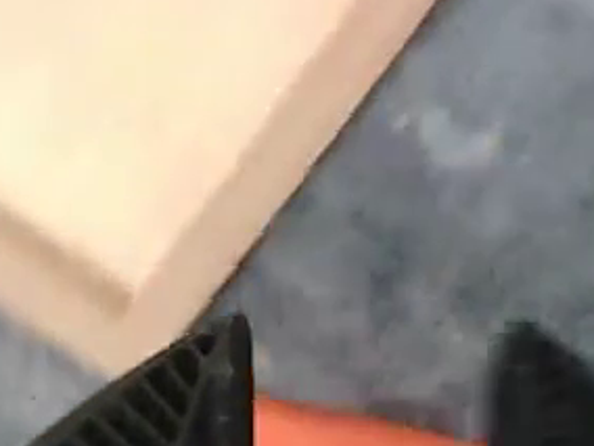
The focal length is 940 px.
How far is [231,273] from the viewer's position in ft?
0.529

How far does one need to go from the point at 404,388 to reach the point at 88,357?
0.186 ft

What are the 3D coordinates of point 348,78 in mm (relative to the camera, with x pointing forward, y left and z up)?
(154, -8, 24)

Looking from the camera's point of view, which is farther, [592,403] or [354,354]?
[354,354]

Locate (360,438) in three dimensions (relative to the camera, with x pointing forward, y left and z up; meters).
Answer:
(0.164, -0.011, -0.037)

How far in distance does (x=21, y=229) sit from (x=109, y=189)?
1.6 cm

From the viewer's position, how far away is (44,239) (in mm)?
159

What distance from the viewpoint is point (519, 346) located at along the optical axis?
11.8cm

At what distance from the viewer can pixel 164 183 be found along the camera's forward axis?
0.160m

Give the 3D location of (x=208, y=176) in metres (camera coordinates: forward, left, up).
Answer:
(0.161, 0.015, 0.008)

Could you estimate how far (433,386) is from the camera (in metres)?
0.173

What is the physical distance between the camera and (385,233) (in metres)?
0.167

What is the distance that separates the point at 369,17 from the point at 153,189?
1.81 inches

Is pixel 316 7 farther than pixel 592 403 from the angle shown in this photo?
Yes

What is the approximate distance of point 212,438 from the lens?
116mm

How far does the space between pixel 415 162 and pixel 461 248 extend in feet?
0.059

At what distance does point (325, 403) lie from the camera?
17.1cm

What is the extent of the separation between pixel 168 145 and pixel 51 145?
1.9cm

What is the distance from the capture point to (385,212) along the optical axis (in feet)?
0.546

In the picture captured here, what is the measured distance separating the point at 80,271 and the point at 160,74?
0.035 metres
